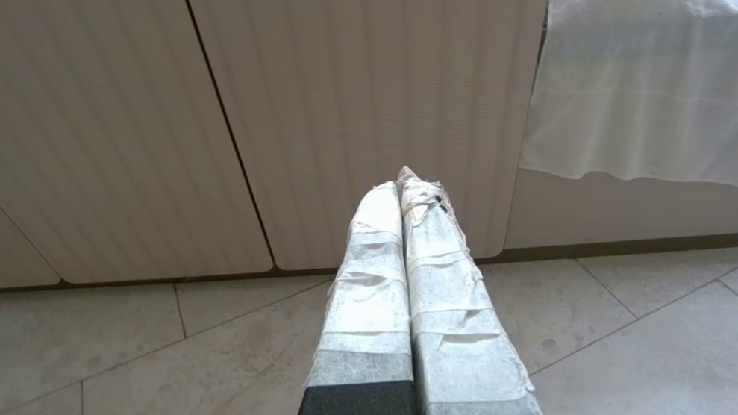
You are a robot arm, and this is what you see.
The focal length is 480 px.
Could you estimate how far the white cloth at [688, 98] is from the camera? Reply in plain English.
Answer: Depth: 0.649 meters.
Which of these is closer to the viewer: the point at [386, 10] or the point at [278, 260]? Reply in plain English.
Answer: Should be the point at [386, 10].
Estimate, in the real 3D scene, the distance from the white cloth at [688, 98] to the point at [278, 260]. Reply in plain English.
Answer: I'd say 0.674 meters.
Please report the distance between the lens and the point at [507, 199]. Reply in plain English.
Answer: About 0.761 meters from the camera.
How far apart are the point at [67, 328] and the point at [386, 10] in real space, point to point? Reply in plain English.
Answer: Just about 0.805 meters.
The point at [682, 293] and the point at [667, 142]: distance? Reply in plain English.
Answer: Estimated: 0.292 meters.
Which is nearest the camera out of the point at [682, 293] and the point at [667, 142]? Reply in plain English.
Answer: The point at [667, 142] is nearer.
